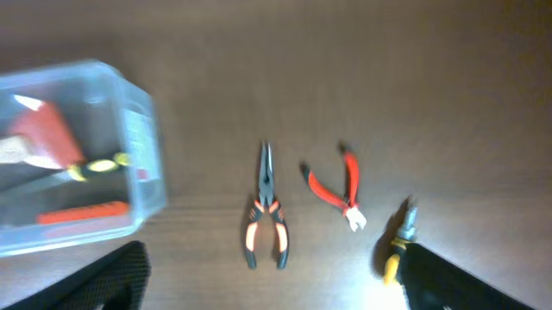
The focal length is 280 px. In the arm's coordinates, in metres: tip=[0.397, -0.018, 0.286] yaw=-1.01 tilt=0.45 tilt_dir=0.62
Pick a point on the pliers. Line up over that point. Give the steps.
Pliers: at (267, 202)
Going straight down, the gripper lands at: (280, 184)
Error right in the image: about -0.017 m
Error up in the image: about -0.023 m
Image right, in the arm's axes = (cos(yaw), sin(yaw)) = (cos(-1.01), sin(-1.01)) = (0.532, -0.847)
Image up, in the arm's axes = (-sin(yaw), cos(yaw)) = (0.847, 0.532)
Move = error right * image right + error up * image up = -0.017 * (0.532, -0.847) + (-0.023) * (0.847, 0.532) = (-0.029, 0.002) m
Goal = tip + move = (0.397, -0.018) + (-0.029, 0.002) = (0.368, -0.016) m
Length of the move = sqrt((-0.029)^2 + 0.002^2) = 0.029 m
Lined up before the move (within 0.02 m)? 0.029 >= 0.02, so no
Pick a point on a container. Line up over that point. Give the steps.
Container: at (104, 107)
Going straight down, the gripper lands at: (280, 184)
Error right in the image: about -0.250 m
Error up in the image: about 0.108 m
Image right, in the arm's axes = (cos(yaw), sin(yaw)) = (cos(-1.01), sin(-1.01)) = (0.532, -0.847)
Image up, in the arm's axes = (-sin(yaw), cos(yaw)) = (0.847, 0.532)
Move = error right * image right + error up * image up = -0.250 * (0.532, -0.847) + 0.108 * (0.847, 0.532) = (-0.042, 0.269) m
Goal = tip + move = (0.397, -0.018) + (-0.042, 0.269) = (0.355, 0.251) m
Length of the move = sqrt((-0.042)^2 + 0.269^2) = 0.272 m
Lined up before the move (within 0.02 m)? 0.272 >= 0.02, so no
